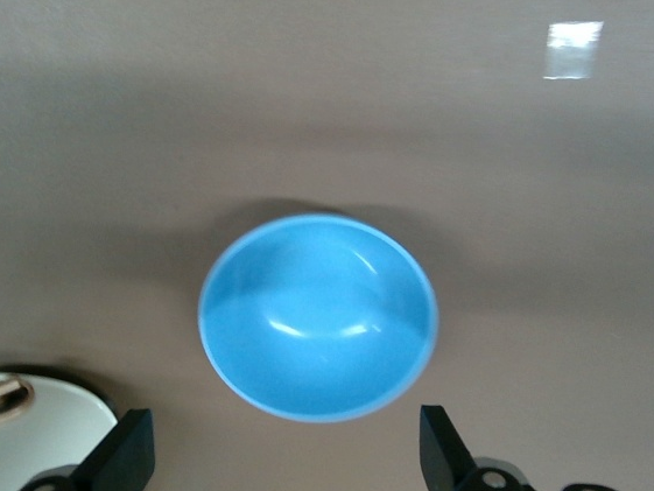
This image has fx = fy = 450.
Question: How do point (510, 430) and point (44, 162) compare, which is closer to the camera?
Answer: Point (44, 162).

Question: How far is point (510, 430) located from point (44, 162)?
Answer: 15.3 inches.

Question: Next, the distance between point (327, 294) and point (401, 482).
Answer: 7.6 inches.

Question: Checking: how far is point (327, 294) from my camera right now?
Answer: 12.0 inches.

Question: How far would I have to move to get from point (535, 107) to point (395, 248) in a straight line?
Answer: 4.9 inches.

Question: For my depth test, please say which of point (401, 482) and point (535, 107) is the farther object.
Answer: Point (401, 482).

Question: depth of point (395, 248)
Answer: 9.5 inches.

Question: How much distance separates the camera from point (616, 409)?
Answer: 13.9 inches.

